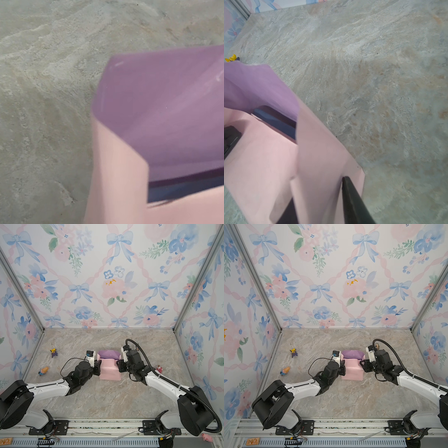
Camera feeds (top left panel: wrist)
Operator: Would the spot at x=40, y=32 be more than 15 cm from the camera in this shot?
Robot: Yes.
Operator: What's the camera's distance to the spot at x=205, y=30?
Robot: ~47.2 cm.
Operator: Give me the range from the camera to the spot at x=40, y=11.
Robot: ~40.4 cm.
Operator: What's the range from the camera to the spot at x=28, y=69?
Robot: ~33.0 cm.
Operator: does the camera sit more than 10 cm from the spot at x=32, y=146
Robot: Yes.
